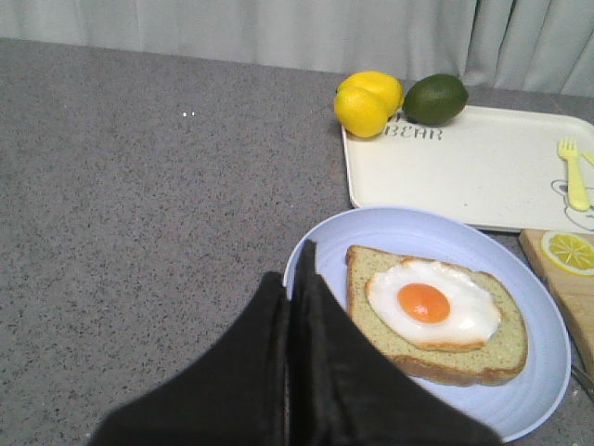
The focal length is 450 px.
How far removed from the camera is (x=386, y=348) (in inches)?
13.29

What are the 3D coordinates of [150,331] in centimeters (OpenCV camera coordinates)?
(-11.4, 10.0, 35.6)

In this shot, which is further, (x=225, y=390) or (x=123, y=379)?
(x=123, y=379)

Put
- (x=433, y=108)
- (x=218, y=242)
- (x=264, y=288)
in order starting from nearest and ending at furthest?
(x=264, y=288) < (x=218, y=242) < (x=433, y=108)

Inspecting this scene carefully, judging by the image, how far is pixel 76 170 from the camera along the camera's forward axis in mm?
495

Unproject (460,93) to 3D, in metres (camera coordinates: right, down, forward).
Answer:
(0.217, -0.145, 0.609)

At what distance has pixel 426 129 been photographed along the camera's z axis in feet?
2.077

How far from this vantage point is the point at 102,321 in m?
0.359

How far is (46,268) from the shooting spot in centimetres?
39.2

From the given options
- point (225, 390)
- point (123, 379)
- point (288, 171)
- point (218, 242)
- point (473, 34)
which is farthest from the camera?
point (473, 34)

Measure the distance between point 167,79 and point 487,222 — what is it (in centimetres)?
48.3

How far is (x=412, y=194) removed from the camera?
0.519 metres

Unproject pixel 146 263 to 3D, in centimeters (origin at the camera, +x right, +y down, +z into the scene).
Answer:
(-13.5, 5.4, 40.7)

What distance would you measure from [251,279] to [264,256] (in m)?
0.029

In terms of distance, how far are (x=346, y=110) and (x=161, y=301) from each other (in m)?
0.318

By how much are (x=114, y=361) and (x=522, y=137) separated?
583 mm

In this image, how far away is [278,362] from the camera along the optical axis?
8.5 cm

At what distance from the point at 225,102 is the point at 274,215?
24.1 cm

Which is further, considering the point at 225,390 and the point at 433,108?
the point at 433,108

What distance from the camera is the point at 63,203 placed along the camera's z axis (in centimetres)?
45.4

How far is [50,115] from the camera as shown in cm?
57.2

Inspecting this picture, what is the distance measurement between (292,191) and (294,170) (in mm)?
41
